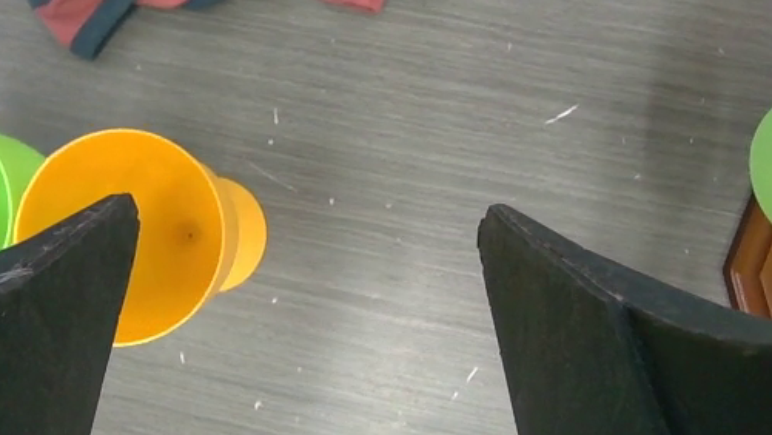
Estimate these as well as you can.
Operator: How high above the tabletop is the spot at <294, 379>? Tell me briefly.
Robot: It's 0.0 centimetres up.
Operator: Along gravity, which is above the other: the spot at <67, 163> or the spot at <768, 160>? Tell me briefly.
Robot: The spot at <67, 163> is higher.
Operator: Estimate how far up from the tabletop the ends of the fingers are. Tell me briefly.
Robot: The drop is 24.6 centimetres.
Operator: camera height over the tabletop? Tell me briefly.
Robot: It's 39.6 centimetres up.
